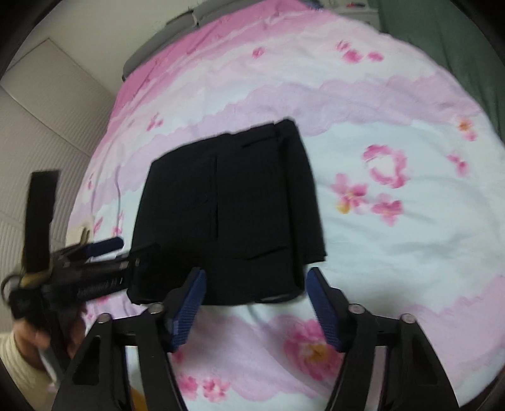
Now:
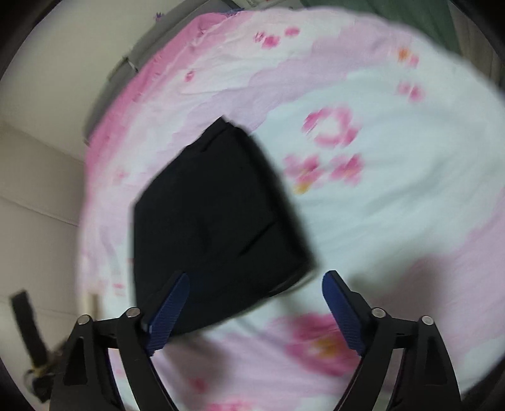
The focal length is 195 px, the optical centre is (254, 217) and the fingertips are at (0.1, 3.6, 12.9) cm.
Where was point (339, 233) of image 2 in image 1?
[361, 260]
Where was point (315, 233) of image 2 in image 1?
[341, 252]
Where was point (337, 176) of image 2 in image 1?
[378, 211]
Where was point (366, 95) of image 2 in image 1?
[423, 151]
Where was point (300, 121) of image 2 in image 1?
[361, 147]
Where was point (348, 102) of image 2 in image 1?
[406, 149]
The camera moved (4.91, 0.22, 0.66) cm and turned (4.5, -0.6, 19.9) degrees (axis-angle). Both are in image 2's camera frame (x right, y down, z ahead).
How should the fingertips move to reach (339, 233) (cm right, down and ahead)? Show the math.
In image 1: (361, 260)
Lens distortion: too large to triangulate
Depth: about 17.1 cm
Right of the camera: about 8.0 cm
Down from the camera: about 1.5 cm
Offset = (right, down, depth) - fingertips = (8.0, 1.5, 17.1) - (0.1, 3.6, 12.9) = (7.9, -2.1, 4.2) cm
Would closing now pinch that exact spot? no
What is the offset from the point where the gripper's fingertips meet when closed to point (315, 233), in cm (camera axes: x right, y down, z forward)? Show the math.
In image 1: (341, 252)
Lens distortion: too large to triangulate
Depth: about 18.4 cm
Right of the camera: about 5.9 cm
Down from the camera: about 1.6 cm
Offset = (right, down, depth) - fingertips = (5.9, 1.6, 18.4) - (0.1, 3.6, 12.9) = (5.8, -2.0, 5.5) cm
Would closing now pinch that exact spot? no
